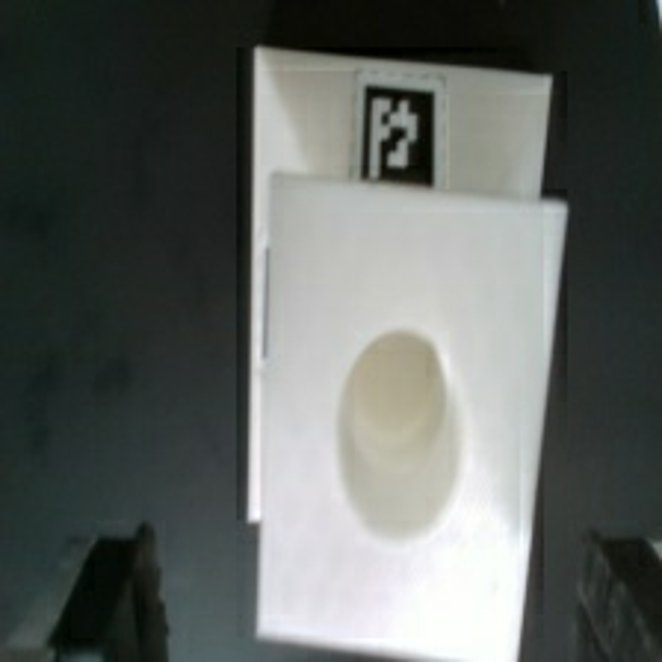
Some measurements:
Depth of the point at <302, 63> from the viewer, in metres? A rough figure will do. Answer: 0.14 metres
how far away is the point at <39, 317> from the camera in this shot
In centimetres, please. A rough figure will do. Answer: 16 centimetres
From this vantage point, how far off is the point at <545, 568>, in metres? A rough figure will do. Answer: 0.17 metres
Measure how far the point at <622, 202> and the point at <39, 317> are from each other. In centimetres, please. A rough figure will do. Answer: 19 centimetres
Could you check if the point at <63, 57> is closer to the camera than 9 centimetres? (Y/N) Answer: N
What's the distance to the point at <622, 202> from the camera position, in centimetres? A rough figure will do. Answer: 15 centimetres
